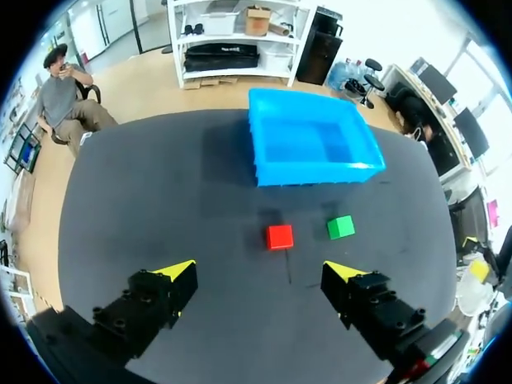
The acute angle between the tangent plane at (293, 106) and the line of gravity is 5°.
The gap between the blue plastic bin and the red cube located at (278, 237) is 6.3 centimeters.
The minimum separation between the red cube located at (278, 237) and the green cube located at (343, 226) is 7.0 centimeters.
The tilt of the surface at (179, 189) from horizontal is 0°.
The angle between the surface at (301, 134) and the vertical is 88°.
